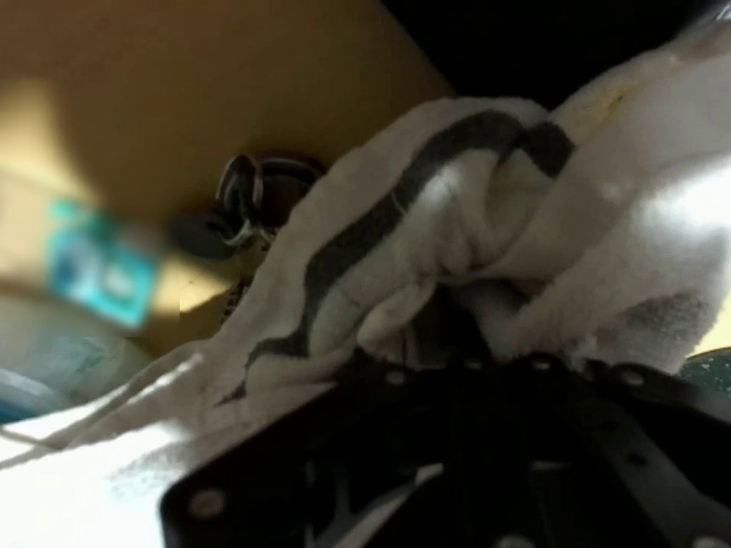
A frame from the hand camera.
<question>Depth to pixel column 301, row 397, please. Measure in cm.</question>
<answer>about 14.7cm</answer>
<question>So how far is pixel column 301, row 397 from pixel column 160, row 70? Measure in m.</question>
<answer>about 0.130m</answer>
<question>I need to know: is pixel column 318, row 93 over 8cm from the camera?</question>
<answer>yes</answer>
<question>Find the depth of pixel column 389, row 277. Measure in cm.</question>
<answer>about 14.7cm</answer>
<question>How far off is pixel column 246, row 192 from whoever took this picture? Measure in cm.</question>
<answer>about 20.2cm</answer>
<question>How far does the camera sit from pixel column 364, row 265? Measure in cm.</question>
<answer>about 14.7cm</answer>
